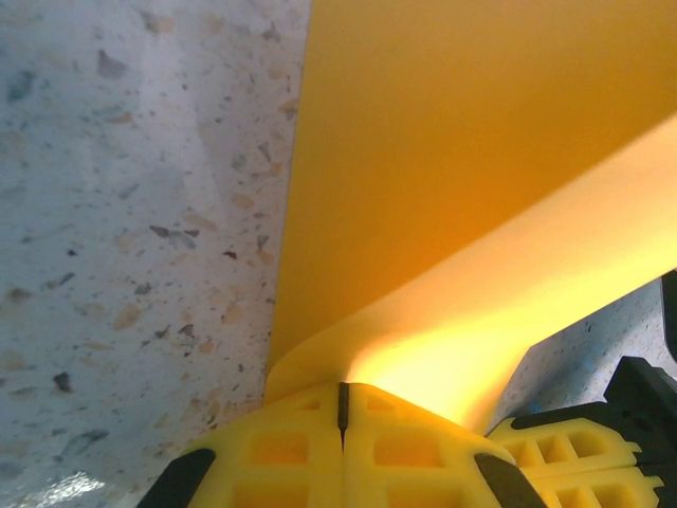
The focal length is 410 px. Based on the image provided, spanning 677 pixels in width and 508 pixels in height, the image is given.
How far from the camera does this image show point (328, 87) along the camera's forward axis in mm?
64

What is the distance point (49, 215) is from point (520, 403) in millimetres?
171

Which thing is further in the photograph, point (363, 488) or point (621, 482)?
point (621, 482)

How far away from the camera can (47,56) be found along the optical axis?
4.3cm

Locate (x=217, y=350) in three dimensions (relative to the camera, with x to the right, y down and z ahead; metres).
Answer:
(-0.021, 0.017, 0.071)

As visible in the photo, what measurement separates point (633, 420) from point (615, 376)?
0.030 meters

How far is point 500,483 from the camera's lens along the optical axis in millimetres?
55

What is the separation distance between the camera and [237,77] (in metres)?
0.055

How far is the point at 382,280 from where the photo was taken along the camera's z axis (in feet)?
0.274

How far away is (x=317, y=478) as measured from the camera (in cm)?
5.6

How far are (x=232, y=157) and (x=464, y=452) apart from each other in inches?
2.20

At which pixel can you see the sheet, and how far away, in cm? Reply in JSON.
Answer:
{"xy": [423, 159], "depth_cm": 7.7}

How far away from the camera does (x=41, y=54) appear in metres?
0.043

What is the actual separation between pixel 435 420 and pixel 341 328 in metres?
0.025

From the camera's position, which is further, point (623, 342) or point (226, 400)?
point (623, 342)

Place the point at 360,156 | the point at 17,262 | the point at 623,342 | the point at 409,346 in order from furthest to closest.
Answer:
the point at 623,342 > the point at 409,346 > the point at 360,156 > the point at 17,262

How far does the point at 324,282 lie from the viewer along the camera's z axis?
3.06 inches

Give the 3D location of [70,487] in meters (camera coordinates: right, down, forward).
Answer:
(-0.042, 0.037, 0.065)
